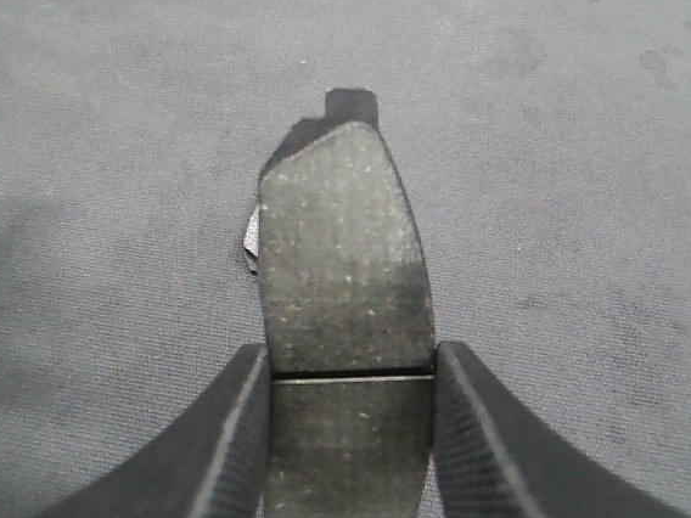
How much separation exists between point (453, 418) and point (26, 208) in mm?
387

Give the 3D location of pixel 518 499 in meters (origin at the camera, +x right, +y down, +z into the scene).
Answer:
(0.020, 0.027, 0.070)

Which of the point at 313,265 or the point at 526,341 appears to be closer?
the point at 313,265

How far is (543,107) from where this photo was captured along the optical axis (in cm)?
44.3

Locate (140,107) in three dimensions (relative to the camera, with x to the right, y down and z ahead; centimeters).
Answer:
(-15.4, -11.4, 45.4)

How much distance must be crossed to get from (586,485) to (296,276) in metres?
0.06

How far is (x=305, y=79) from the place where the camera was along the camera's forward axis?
0.47 meters

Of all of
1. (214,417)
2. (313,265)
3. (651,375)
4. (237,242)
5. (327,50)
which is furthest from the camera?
(327,50)

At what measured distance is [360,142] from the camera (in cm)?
11.5

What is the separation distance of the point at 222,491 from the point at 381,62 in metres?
0.44

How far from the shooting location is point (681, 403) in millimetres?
328

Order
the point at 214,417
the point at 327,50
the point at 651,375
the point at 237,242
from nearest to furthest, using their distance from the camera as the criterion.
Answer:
the point at 214,417 → the point at 651,375 → the point at 237,242 → the point at 327,50

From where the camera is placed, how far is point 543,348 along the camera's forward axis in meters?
0.35

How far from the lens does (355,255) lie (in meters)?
0.12

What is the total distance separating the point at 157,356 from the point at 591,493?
315mm

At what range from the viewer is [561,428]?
1.060 feet

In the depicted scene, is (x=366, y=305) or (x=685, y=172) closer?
(x=366, y=305)

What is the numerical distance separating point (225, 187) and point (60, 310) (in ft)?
0.42

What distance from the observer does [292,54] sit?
48.1 cm

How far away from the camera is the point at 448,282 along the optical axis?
0.37 meters

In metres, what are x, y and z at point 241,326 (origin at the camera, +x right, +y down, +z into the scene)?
(-0.061, 0.040, 0.359)

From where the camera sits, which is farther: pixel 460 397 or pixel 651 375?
pixel 651 375

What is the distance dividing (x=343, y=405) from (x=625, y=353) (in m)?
0.28
